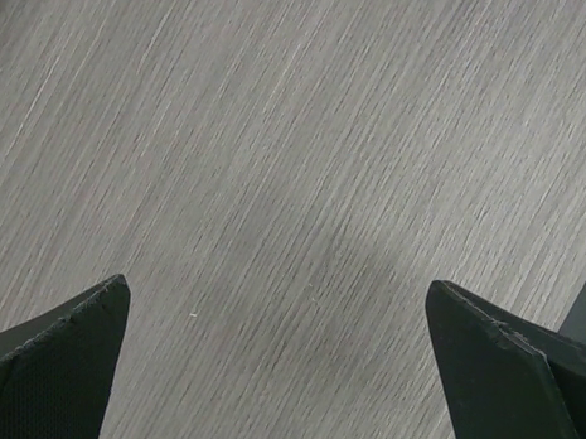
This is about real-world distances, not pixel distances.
The Euclidean distance from the spot at pixel <558, 288> to the spot at pixel <492, 384> measures 181 millimeters.
Going straight from the spot at pixel <53, 152> to the spot at pixel <98, 24> covers 84 millimeters.
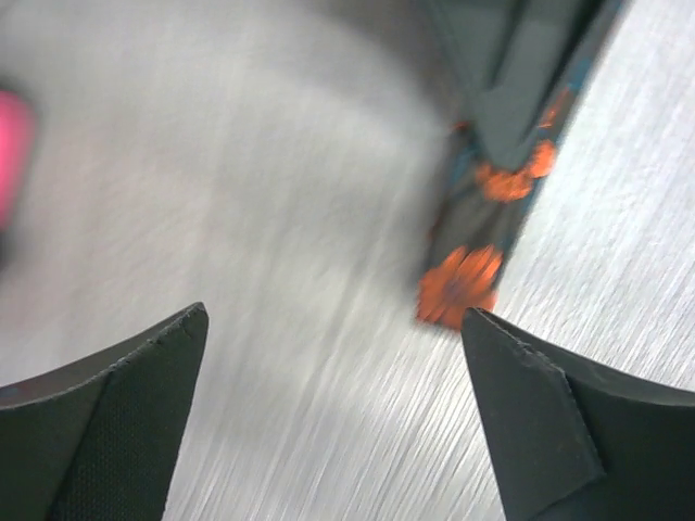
The Euclidean distance from the spot at pixel <466, 54> to the spot at pixel <460, 217> measures 61 millimeters.
Going straight from the spot at pixel <241, 240> to the spot at pixel <468, 145> covers 132 millimeters.
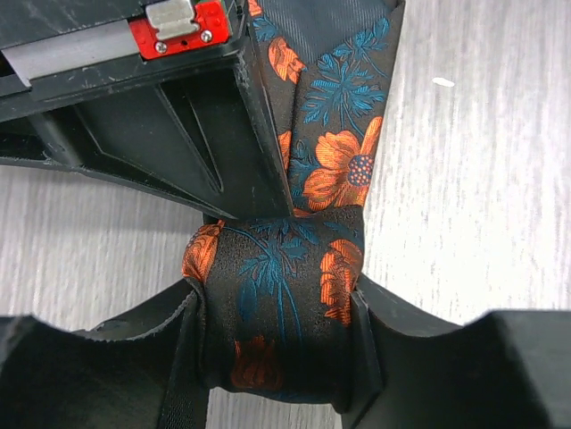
The Euclidean distance from the spot at pixel <171, 28> to the spot at pixel <48, 179> measures 128 millimeters.
Going straight from the spot at pixel <326, 304> to the spot at pixel <539, 200> covers 117 millimeters.
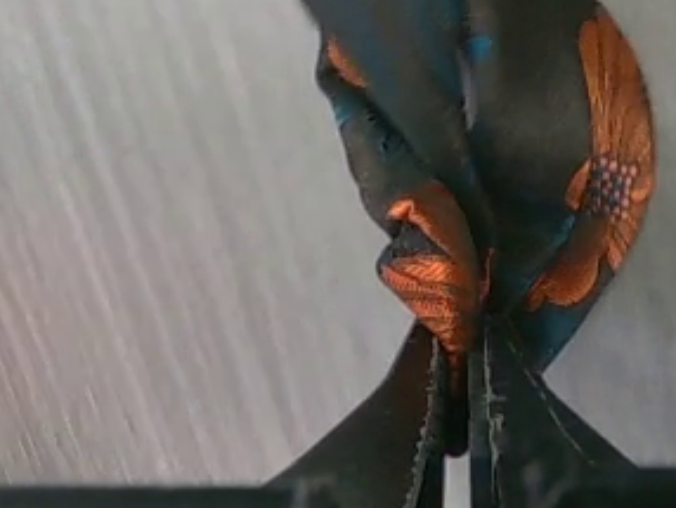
The Euclidean distance from the spot at pixel <57, 350> to the spot at pixel <216, 331> measures 67 millimeters.
Going straight from the spot at pixel <15, 93> to the spot at pixel <277, 393> covers 97 millimeters.
